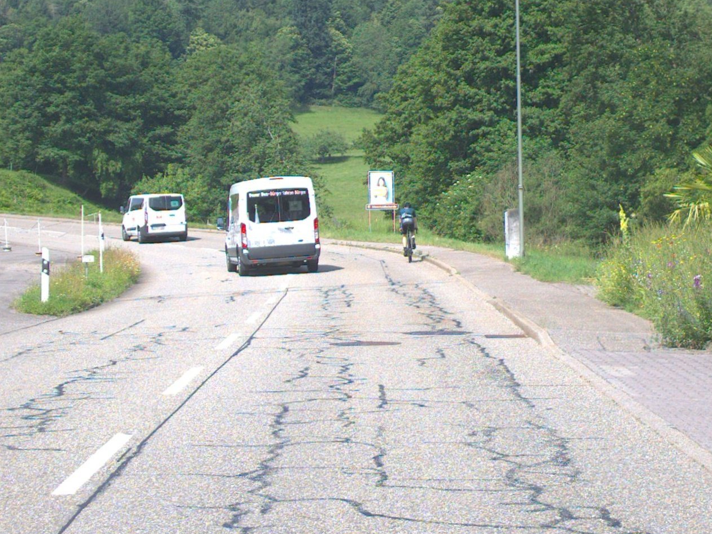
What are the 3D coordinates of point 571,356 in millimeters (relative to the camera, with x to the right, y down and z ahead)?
(2179, 901, 19602)

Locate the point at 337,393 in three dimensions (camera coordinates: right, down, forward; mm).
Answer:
(-150, 1033, 15992)

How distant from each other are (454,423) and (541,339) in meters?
8.36

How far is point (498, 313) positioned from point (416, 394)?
10766 millimetres

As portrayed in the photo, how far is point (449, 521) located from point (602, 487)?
4.95ft

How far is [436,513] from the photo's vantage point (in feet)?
32.4

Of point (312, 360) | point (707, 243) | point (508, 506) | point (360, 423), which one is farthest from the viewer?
point (707, 243)

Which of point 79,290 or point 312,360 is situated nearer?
point 312,360

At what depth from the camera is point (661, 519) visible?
976 cm

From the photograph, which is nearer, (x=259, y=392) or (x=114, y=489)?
(x=114, y=489)

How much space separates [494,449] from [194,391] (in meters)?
4.33

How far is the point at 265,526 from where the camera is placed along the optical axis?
939 cm

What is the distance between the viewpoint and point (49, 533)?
9.25 metres

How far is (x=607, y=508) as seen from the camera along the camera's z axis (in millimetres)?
10037

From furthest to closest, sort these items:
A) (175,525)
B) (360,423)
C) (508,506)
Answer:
(360,423), (508,506), (175,525)

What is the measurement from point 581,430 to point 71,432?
11.6 ft

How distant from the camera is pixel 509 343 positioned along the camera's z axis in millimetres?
21573

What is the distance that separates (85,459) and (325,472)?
1.61 metres

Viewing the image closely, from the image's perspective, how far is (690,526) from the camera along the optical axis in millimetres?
9582

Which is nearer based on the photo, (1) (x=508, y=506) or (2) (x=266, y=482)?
(1) (x=508, y=506)

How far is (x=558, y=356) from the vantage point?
1964 cm

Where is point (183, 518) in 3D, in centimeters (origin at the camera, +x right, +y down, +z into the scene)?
(-85, 123, 959)

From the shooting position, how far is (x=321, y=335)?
2306 cm
